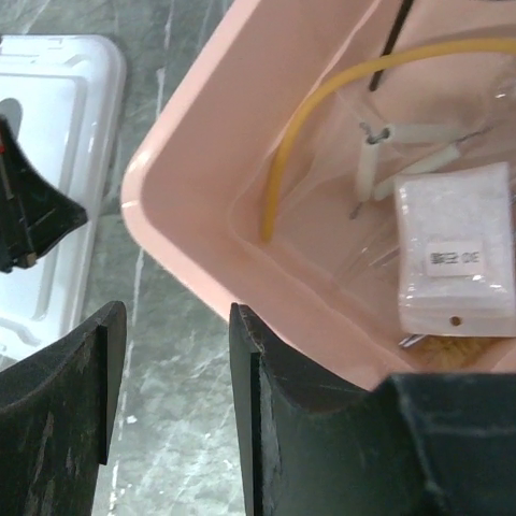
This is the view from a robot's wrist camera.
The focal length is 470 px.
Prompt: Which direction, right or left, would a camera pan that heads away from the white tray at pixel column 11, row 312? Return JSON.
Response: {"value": "right"}

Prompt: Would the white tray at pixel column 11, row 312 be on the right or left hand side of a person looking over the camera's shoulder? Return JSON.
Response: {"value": "left"}

